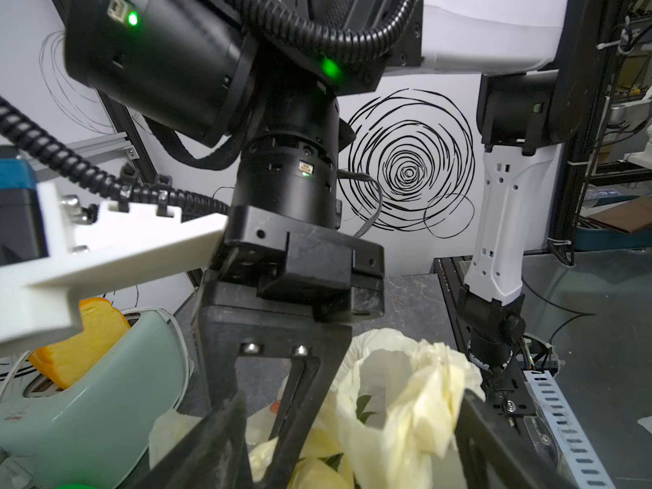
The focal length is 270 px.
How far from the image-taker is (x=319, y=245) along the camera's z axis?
0.102m

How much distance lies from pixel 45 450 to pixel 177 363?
0.604 feet

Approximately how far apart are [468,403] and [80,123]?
854 mm

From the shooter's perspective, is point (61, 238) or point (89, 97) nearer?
point (61, 238)

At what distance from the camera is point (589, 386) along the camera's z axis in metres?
0.379

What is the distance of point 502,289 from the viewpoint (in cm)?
35.4

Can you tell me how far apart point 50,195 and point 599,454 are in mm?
555

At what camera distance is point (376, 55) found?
5.36 inches

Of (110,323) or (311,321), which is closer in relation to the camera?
(311,321)

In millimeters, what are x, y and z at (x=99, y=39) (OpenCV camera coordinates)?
(-82, -70, 108)

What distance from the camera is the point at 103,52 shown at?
11.0 cm

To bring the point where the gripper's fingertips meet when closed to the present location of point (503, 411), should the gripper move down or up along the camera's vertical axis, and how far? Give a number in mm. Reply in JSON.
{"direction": "down", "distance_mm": 179}

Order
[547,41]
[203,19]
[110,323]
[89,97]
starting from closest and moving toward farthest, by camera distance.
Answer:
[203,19] → [547,41] → [110,323] → [89,97]

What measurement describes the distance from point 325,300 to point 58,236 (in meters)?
0.093

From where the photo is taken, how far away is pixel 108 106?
68.9 centimetres

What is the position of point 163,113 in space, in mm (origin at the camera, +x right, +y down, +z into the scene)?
(-72, -55, 129)

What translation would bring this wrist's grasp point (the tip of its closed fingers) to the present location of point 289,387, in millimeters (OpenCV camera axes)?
(-26, 15, 43)

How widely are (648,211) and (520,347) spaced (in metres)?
0.495

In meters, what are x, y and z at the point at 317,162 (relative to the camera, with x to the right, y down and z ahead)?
(-0.004, -0.039, 0.142)

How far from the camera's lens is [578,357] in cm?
41.9

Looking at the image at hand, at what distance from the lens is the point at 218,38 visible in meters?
0.122

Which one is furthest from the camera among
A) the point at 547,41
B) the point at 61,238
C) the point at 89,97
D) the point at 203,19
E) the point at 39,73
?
the point at 89,97

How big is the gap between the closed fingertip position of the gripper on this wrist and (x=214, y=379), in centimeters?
5.1

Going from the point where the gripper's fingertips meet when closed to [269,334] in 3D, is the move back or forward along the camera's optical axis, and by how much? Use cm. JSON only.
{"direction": "forward", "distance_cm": 1.9}

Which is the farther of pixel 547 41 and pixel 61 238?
pixel 547 41

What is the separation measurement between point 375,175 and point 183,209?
23.23 inches

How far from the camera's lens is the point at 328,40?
0.418 feet
